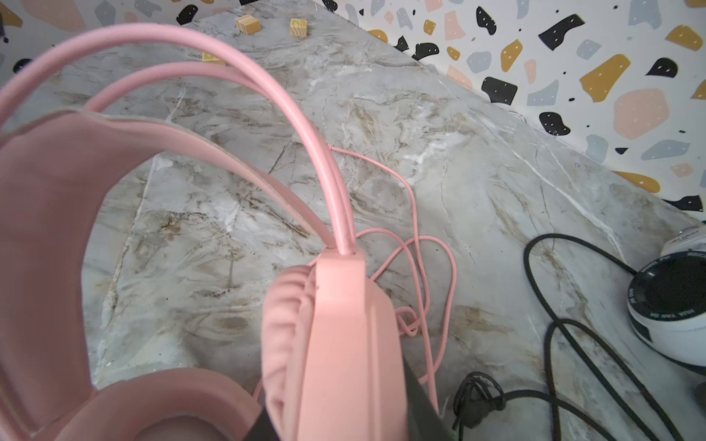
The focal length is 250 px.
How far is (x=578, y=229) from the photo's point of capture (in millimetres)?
297

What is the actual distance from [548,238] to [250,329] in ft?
1.082

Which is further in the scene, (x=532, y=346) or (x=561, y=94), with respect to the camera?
(x=561, y=94)

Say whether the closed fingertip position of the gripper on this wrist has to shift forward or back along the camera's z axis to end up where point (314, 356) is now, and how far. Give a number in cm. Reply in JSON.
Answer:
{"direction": "back", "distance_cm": 2.9}

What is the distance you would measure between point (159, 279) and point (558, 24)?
0.557 metres

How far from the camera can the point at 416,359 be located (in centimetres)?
21.1

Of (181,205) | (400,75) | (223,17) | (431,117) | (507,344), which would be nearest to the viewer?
(507,344)

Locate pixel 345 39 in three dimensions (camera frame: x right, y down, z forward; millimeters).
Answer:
(-3, -312, 463)

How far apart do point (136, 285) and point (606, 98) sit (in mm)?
601

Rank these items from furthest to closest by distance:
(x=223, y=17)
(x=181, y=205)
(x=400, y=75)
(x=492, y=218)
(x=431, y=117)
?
(x=223, y=17), (x=400, y=75), (x=431, y=117), (x=492, y=218), (x=181, y=205)

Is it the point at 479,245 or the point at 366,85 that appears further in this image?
the point at 366,85

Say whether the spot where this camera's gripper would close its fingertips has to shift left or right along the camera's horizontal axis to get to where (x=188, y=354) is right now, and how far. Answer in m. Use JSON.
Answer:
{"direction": "left", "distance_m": 0.125}

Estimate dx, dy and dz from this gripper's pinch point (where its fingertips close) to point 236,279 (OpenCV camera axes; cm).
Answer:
(-10.1, 0.2, 13.4)

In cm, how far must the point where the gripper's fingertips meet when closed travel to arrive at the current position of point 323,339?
3.2

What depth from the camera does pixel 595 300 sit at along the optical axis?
254 millimetres

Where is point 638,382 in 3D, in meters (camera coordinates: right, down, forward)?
(0.254, 0.135, 0.216)

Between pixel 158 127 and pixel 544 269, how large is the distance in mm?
342

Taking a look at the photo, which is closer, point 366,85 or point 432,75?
point 366,85

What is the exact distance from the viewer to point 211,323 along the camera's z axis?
209mm

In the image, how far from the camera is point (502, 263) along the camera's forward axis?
0.865 feet

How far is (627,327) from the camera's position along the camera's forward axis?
0.797 feet

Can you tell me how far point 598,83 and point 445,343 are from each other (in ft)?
1.318

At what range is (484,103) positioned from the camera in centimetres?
40.6

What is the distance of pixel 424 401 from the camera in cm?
6.1

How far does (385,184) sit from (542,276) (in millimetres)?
191

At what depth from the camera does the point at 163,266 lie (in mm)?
228

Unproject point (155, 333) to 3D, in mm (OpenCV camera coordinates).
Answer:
(-155, 88, 201)
